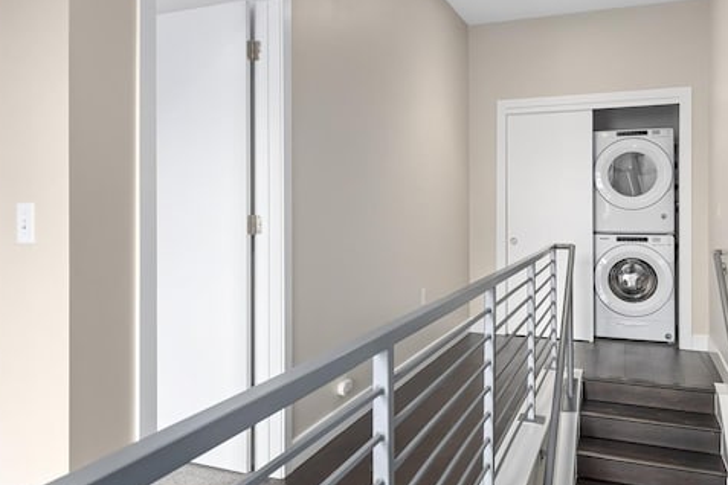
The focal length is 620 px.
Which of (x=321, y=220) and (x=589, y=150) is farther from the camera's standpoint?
(x=589, y=150)

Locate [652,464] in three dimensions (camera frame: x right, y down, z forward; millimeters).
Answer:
(1647, 1266, 3653)

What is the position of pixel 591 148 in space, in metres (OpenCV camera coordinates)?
(1.89, -0.79, 5.17)

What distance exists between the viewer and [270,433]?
2588mm

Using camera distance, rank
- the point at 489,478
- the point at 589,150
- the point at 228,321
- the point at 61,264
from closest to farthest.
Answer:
1. the point at 61,264
2. the point at 489,478
3. the point at 228,321
4. the point at 589,150

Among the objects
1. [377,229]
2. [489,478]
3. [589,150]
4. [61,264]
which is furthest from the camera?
[589,150]

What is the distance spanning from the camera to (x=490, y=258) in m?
5.55

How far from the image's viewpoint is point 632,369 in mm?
4331

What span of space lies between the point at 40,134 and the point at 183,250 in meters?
1.21

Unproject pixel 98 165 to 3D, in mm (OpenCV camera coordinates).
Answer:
(-735, -213, 1669)

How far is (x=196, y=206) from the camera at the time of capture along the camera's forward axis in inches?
107

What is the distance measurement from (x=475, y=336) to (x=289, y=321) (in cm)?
289

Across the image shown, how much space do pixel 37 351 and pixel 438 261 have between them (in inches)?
136

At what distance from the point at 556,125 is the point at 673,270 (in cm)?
150

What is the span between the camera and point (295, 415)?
106 inches

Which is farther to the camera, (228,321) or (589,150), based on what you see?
(589,150)

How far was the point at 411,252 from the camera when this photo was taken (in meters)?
4.19

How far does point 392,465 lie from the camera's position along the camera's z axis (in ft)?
4.13

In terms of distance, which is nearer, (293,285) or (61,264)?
(61,264)

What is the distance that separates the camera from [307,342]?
2.81 meters

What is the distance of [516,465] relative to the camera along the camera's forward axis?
2.70 meters

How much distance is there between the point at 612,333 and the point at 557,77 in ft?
7.20

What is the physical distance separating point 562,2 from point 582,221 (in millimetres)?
1794
